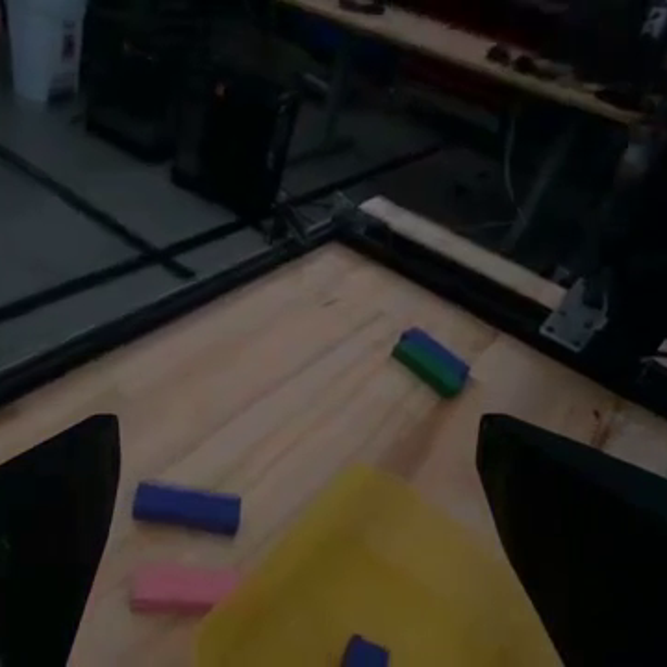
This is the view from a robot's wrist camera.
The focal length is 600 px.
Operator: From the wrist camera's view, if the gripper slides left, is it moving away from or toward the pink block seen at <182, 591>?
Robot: toward
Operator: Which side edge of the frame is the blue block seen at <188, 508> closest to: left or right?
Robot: left
